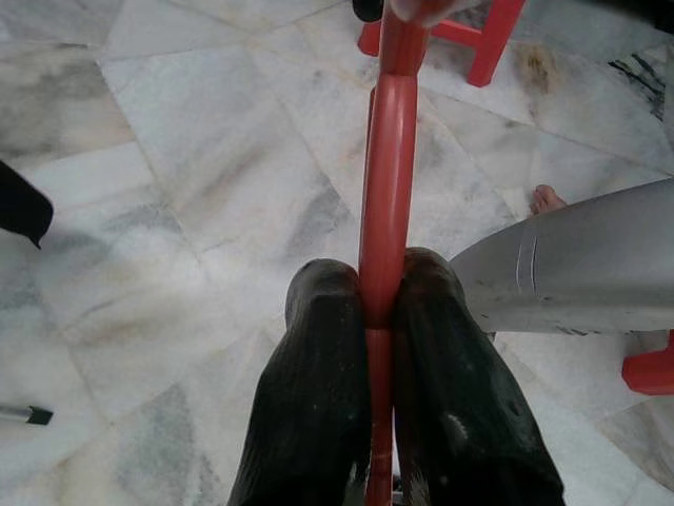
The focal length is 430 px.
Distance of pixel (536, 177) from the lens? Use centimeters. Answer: ~96 cm.
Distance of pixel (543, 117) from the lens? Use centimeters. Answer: ~102 cm.
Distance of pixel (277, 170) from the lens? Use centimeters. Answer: ~90 cm.
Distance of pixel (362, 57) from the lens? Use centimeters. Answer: ~103 cm.
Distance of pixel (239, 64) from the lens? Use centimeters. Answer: ~98 cm.
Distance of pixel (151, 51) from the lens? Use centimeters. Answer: ~97 cm.
